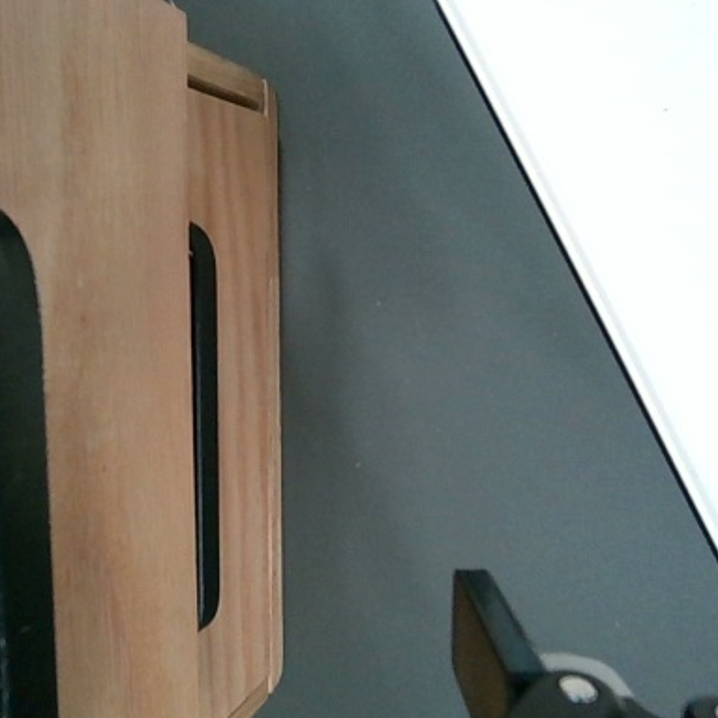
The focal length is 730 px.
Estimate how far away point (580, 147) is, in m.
0.323
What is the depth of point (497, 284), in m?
0.349
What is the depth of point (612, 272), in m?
0.322
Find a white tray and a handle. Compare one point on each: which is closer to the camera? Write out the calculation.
White tray: pixel (666, 36), depth ≈ 30.5 cm
Handle: pixel (203, 269), depth ≈ 27.6 cm
Compare the depths: 27.6 < 30.5
Closer: handle
